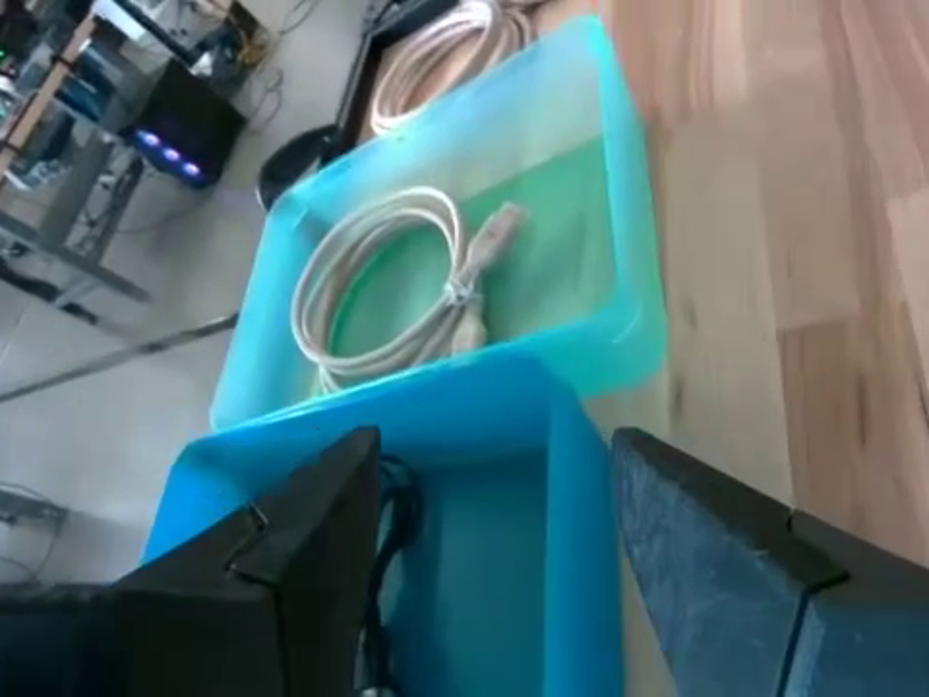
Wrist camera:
In the gripper's forward direction, the gap from the tips to the blue bin at (502, 593) measures 126 mm.
The teal bin at (527, 138) has a depth from the camera of 382 mm.
Relative to the jaws, the side-to-side position of the teal bin at (527, 138) is 38 mm right.
